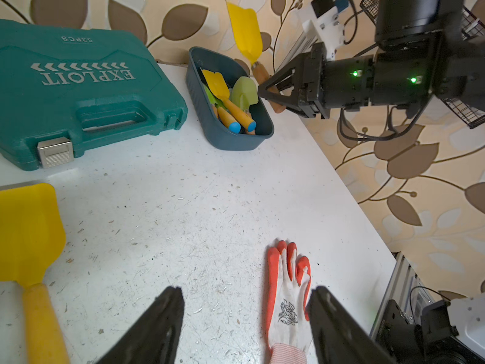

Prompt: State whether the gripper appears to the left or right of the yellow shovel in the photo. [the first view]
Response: Right.

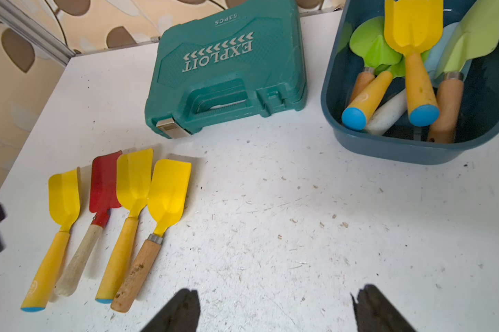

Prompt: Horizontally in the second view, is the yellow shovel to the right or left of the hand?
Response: Right.

